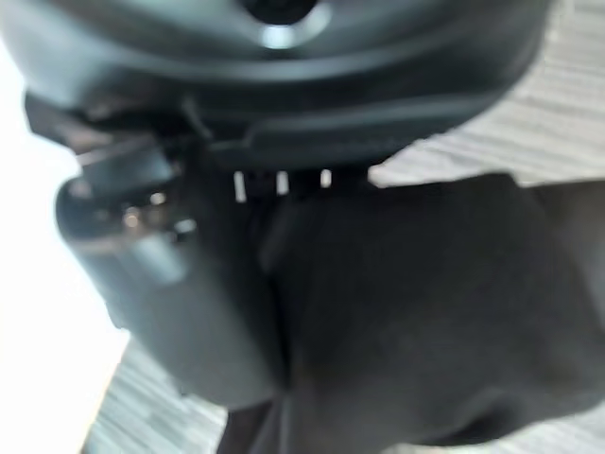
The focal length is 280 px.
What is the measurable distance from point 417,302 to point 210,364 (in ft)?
0.184

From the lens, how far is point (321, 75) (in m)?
0.048

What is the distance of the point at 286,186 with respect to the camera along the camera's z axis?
9.5cm

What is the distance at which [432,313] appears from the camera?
0.077 m

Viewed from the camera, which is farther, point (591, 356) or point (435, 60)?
point (591, 356)

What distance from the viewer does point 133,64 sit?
4.3cm

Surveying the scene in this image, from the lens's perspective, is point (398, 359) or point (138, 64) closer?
point (138, 64)

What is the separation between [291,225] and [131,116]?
0.052 m

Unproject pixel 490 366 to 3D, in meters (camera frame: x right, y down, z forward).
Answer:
(0.048, 0.033, 0.072)

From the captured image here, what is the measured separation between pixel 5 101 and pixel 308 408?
270 mm

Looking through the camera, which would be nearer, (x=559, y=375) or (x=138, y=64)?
(x=138, y=64)

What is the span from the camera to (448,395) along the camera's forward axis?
7.2 cm

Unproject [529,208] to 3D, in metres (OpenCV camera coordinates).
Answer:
(0.068, -0.008, 0.085)

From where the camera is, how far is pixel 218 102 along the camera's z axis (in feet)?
0.168

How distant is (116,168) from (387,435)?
0.291 feet

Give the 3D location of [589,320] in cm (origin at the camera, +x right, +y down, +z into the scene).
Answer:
(7.6, 2.2, 7.5)

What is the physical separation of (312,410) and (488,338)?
0.050m

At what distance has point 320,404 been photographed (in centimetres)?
7.7

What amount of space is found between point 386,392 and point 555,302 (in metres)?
0.051

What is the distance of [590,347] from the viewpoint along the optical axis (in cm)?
7.1

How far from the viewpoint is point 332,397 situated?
0.076 metres
